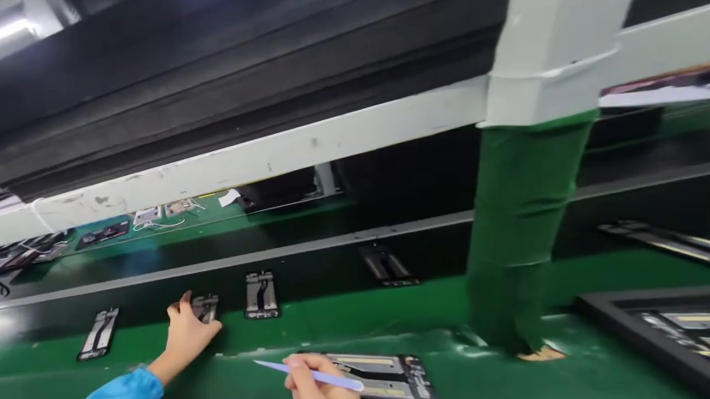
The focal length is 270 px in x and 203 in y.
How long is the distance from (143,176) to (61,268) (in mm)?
1224

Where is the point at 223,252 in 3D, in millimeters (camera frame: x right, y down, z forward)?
(-503, 299, 1074)

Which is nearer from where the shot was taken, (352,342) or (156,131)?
(156,131)

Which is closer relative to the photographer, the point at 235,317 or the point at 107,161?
the point at 107,161

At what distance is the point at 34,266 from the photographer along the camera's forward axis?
72.0 cm

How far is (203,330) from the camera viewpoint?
0.422m

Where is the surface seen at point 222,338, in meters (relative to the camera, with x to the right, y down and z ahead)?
(-0.229, 0.365, 0.479)

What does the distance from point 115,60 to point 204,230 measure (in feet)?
2.814

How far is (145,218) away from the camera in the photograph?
3.348 feet

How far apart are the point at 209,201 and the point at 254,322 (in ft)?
2.599

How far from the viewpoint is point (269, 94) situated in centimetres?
23.3

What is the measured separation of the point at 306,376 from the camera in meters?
0.309

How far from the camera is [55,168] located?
18.6cm

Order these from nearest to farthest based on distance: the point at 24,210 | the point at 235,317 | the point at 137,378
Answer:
the point at 24,210 < the point at 137,378 < the point at 235,317

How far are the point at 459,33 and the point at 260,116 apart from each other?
15.6cm

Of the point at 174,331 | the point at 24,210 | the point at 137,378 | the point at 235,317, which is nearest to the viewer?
the point at 24,210

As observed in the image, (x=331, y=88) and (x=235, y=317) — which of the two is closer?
(x=331, y=88)

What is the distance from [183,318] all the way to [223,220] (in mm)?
591

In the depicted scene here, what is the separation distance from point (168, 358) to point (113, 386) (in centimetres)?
9.3

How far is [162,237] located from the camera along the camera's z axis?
880 mm

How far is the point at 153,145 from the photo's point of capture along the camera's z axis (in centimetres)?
22.3

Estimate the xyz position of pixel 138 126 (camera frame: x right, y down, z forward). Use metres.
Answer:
(-0.183, -0.095, 0.203)

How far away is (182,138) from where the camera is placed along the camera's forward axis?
0.754 feet
